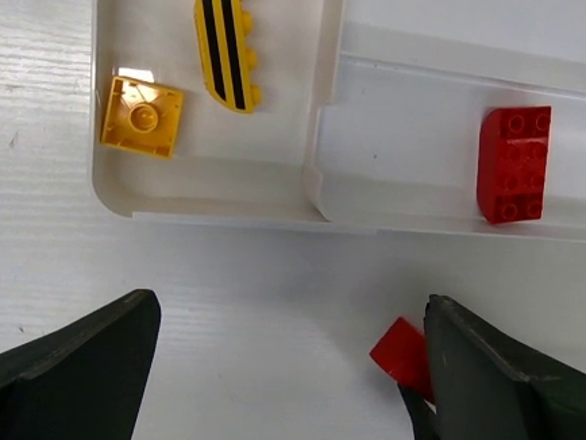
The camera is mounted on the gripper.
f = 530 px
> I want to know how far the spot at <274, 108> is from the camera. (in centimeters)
I'd estimate 27.8 cm.
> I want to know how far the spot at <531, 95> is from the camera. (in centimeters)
I'd estimate 30.3 cm.
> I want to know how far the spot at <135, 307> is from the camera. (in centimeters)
I'd estimate 13.2 cm.
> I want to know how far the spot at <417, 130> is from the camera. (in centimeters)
I'd estimate 29.5 cm.
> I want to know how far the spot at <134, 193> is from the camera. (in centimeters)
I'd estimate 27.3 cm.
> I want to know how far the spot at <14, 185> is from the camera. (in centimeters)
I'd estimate 26.3 cm.
